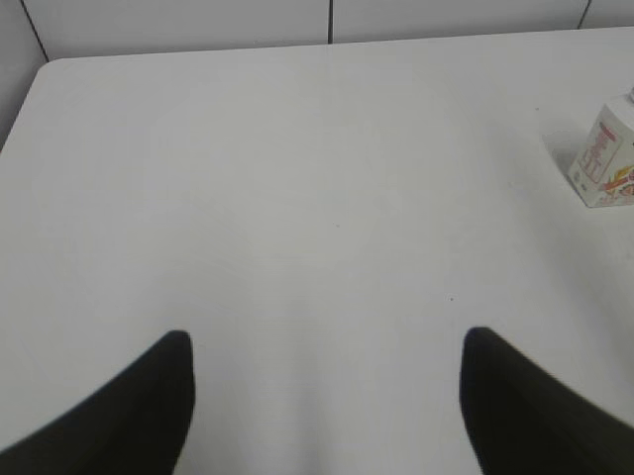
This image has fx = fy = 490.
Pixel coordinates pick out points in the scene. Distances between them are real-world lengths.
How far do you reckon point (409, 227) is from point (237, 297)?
173 mm
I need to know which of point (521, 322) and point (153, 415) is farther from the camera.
point (521, 322)
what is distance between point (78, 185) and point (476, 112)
454 mm
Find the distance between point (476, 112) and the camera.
580 mm
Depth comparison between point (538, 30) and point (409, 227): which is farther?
point (538, 30)
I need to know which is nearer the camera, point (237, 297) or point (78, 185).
point (237, 297)
